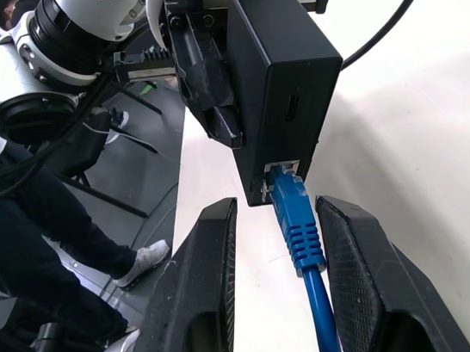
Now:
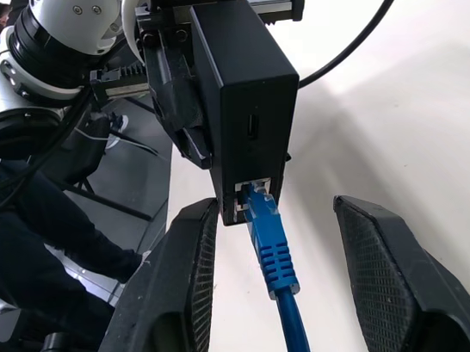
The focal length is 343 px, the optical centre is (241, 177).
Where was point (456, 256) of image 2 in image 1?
[467, 257]
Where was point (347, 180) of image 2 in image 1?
[359, 181]
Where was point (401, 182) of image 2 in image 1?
[413, 186]
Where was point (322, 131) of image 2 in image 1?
[335, 133]
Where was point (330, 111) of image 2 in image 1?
[344, 115]
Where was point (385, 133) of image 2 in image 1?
[398, 139]
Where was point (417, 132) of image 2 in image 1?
[429, 139]
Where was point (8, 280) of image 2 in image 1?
[2, 269]
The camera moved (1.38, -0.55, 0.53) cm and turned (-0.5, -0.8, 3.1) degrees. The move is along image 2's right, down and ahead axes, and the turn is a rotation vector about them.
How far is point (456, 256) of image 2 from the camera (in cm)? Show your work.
In image 1: (467, 257)
Lens distortion: small
Without the rotation = (467, 257) rotated by (0.5, 0.8, -3.1) degrees = (477, 242)
Shift in x = 477 - 456 = 21 px
Pixels from centre = 477 - 241 = 236 px
Depth = (focal length * move right - pixels from centre * move ahead) / shift = (343 * 1.38 - 236 * 0.53) / 21 = (473.34 - 125.08) / 21 = 348.26 / 21 = 16.6 cm
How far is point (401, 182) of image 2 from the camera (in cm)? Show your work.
In image 1: (413, 186)
Lens distortion: small
Without the rotation = (413, 186) rotated by (0.5, 0.8, -3.1) degrees = (419, 174)
Shift in x = 419 - 401 = 18 px
Pixels from centre = 419 - 241 = 178 px
Depth = (focal length * move right - pixels from centre * move ahead) / shift = (343 * 1.38 - 178 * 0.53) / 18 = (473.34 - 94.34) / 18 = 379 / 18 = 21.1 cm
